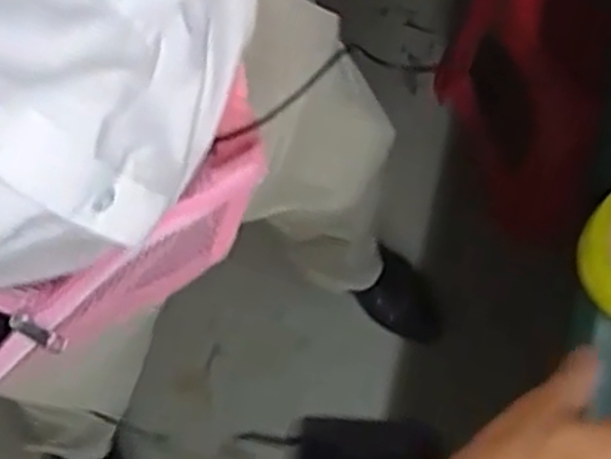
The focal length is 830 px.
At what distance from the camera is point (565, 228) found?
1.182m

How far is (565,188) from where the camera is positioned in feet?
3.794

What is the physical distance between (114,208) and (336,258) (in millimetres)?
707

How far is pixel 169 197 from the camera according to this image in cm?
40.2

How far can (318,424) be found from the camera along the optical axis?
16.30 inches

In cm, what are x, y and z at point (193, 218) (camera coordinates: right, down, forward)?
(-6.2, -0.8, 48.8)

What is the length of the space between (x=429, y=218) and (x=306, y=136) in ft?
2.129

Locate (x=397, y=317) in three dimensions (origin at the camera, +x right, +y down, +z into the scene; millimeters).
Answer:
(151, 135, 1326)

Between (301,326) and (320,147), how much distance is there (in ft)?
2.291

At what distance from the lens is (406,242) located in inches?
52.50

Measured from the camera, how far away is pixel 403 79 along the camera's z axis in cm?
141.5

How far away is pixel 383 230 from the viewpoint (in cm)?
134.7

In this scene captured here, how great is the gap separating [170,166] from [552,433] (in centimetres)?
21.6

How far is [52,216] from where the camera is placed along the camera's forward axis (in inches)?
13.89

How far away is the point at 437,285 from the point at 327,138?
26.02 inches

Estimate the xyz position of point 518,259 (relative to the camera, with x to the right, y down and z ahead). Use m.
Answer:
(0.327, 0.044, 1.239)

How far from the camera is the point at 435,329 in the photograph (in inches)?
51.59
